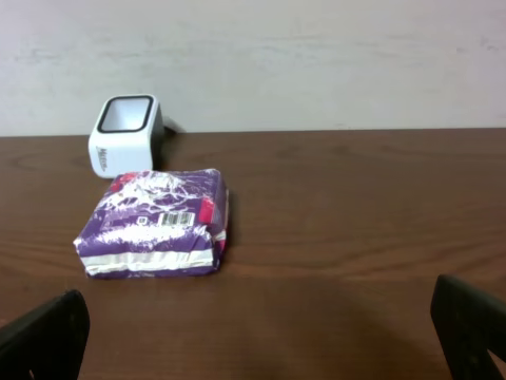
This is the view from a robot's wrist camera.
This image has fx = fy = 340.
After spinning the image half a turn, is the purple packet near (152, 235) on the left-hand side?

No

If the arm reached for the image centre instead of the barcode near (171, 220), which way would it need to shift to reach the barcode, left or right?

Left

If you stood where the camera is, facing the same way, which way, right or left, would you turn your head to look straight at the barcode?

Left

